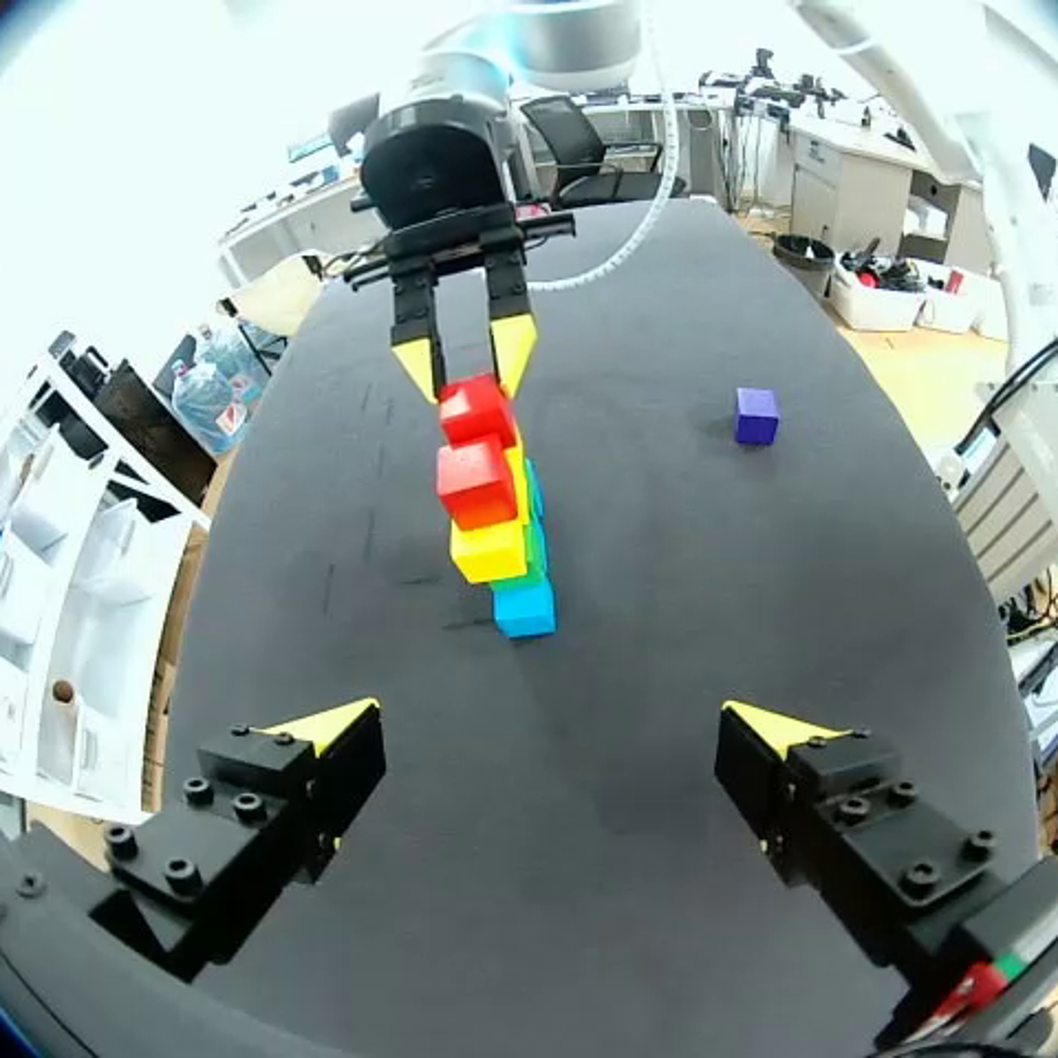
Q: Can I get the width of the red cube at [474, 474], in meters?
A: 0.033 m
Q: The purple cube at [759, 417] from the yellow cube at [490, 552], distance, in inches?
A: 8.7 in
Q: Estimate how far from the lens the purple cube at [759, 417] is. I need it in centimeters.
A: 30.4 cm
